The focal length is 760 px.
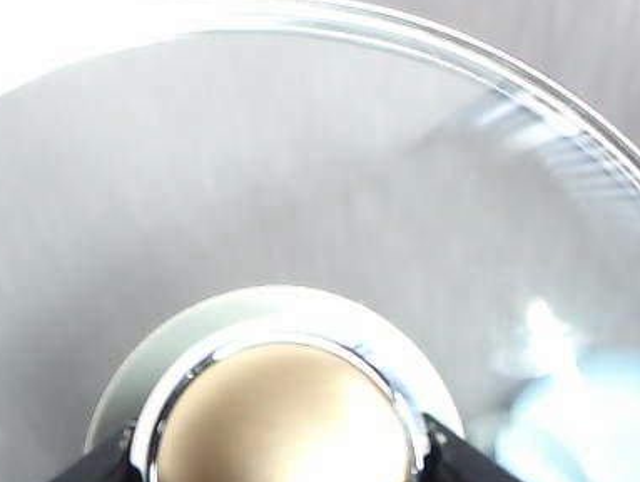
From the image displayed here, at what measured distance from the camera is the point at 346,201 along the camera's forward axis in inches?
24.57

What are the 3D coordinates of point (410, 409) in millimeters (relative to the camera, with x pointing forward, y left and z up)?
(107, -13, -24)

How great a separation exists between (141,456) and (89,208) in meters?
0.536

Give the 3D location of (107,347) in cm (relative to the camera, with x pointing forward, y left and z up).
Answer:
(54.2, 15.5, -7.7)

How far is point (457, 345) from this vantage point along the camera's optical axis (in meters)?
0.543

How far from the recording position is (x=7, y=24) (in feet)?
2.260

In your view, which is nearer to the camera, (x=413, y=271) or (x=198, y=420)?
(x=198, y=420)

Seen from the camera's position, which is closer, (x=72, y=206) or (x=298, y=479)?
(x=298, y=479)

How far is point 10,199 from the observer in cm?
62.3

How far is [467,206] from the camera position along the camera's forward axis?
0.620 meters

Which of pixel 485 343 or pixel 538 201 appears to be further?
pixel 538 201

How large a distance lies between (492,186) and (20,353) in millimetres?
390

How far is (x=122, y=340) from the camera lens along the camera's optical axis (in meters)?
0.546

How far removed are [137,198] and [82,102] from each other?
13.5cm

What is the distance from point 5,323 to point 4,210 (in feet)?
0.364

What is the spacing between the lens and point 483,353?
1.766ft

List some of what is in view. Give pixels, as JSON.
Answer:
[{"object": "glass lid", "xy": [238, 169]}]

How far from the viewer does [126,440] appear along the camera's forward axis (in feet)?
0.375
